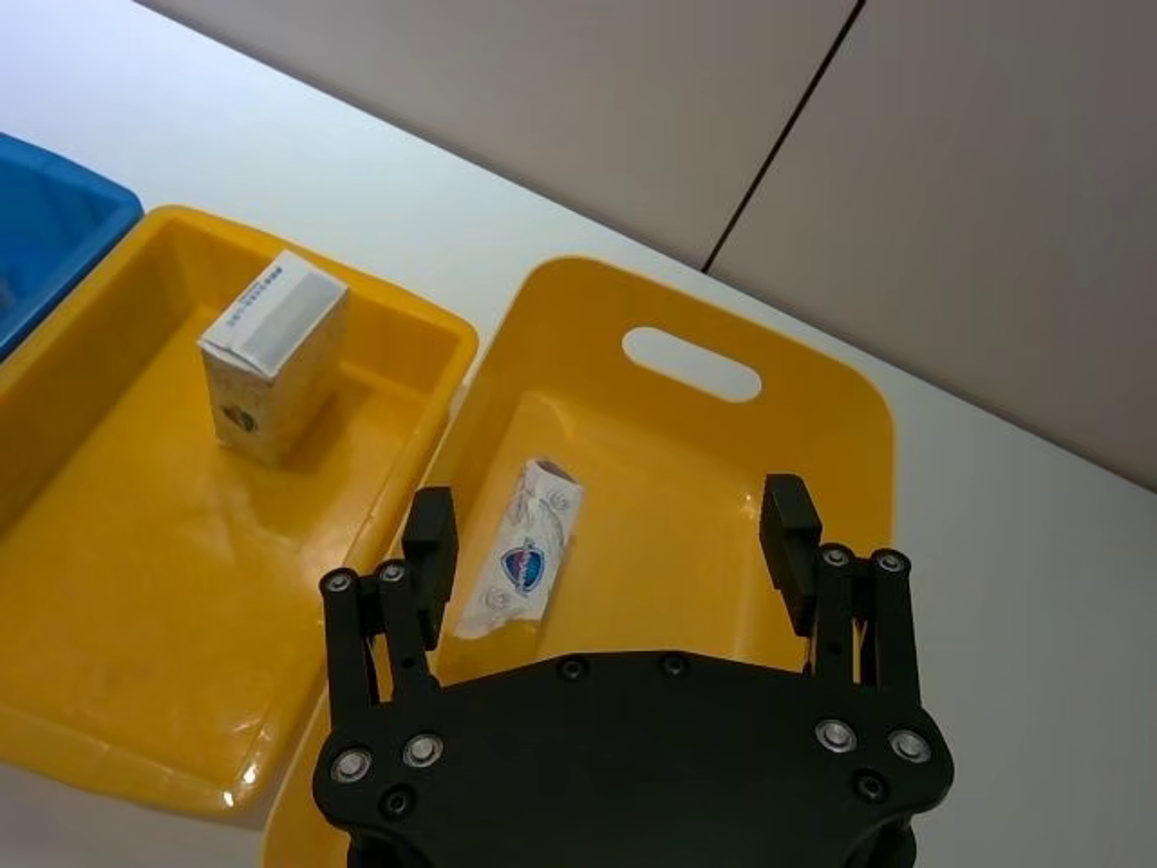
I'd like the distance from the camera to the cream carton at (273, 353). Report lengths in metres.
0.293 m
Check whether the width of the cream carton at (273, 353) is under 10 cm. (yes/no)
yes
